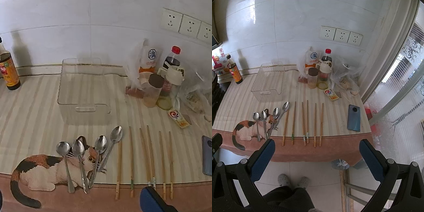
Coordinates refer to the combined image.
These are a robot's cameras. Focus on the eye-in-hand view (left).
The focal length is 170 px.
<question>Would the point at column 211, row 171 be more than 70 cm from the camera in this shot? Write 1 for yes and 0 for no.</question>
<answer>0</answer>
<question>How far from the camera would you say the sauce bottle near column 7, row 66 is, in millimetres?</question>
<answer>534 mm</answer>
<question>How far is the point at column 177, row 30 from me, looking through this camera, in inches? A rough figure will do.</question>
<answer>21 in</answer>
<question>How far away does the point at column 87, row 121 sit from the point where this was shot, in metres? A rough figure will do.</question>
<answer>0.51 m</answer>
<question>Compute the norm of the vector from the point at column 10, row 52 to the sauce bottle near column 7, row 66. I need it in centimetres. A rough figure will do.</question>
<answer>10 cm</answer>
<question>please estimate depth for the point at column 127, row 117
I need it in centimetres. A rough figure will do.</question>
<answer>55 cm</answer>
